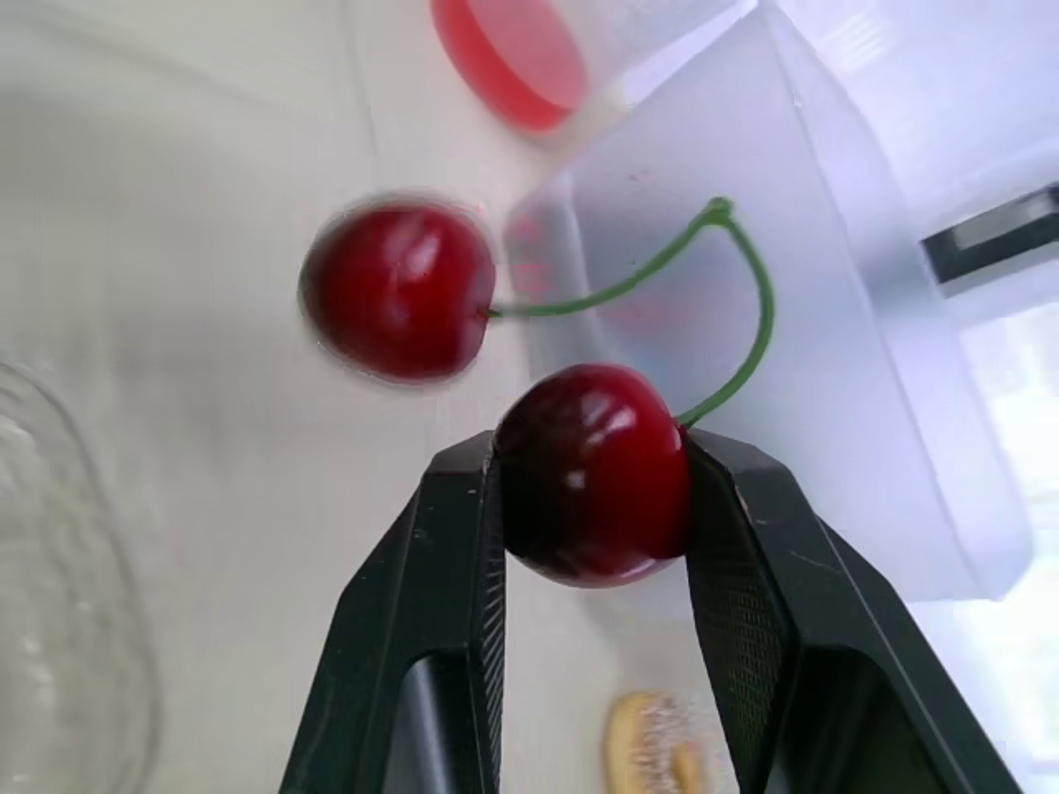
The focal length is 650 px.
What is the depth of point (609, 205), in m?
0.415
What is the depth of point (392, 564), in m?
0.066
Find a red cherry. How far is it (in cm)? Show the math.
Location: (589, 445)
Edges: (580, 366), (606, 585)
Apparent span = sqrt((606 - 580)^2 + (585 - 366)^2) = 221 px
Real span: about 3.0 cm
Depth = focal length * real span / apparent span = 650 * 3.0 / 221 = 8.8 cm
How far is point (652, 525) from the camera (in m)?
0.084
